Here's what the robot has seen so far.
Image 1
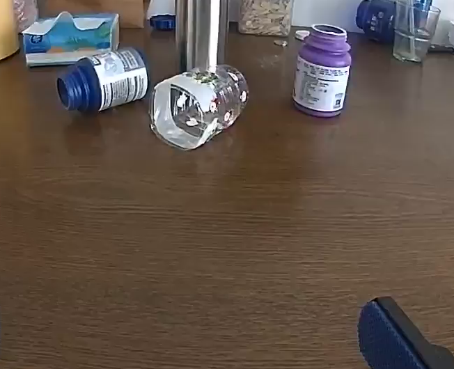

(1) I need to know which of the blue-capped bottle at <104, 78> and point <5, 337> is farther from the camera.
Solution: The blue-capped bottle at <104, 78>.
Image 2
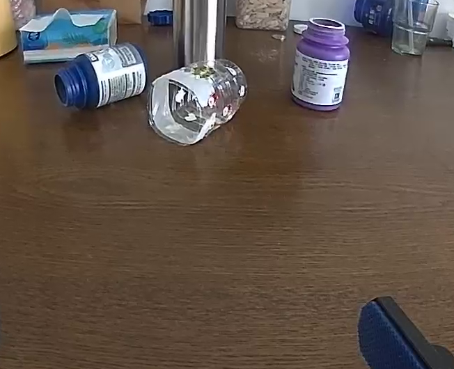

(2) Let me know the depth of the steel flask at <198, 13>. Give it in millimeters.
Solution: About 459 millimetres.
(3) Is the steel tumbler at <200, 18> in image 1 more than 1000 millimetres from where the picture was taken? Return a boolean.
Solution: False
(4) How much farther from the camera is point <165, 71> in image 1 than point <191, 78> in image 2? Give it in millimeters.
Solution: 201 millimetres.
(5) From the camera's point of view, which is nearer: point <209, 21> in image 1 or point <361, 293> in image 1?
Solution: Point <361, 293> in image 1.
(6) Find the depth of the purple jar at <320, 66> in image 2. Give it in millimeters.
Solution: About 466 millimetres.
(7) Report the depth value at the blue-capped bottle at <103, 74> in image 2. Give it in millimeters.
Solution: About 441 millimetres.
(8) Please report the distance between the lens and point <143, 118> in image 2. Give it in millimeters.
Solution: About 464 millimetres.
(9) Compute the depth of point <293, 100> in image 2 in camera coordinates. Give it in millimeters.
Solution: About 520 millimetres.
